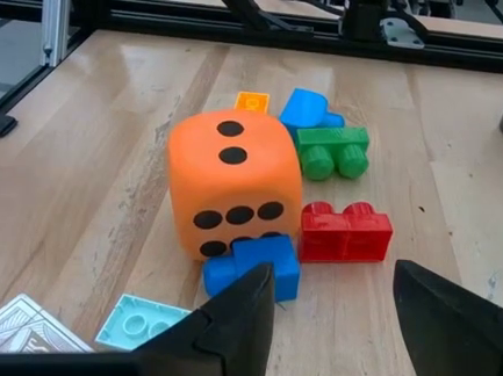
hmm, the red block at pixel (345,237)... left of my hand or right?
Pretty sure it's right.
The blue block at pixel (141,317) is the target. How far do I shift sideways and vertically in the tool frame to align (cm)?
Shift 10 cm to the left and 8 cm down.
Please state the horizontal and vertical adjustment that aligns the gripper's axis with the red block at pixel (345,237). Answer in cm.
The in-plane displacement from the gripper axis to the red block at pixel (345,237) amounts to 2 cm to the right and 5 cm down.
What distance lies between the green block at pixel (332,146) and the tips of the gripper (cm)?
Close to 23 cm.
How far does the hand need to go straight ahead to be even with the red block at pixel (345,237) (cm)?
Roughly 14 cm ahead of the tips.
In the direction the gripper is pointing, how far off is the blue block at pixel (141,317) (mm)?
Approx. 90 mm.
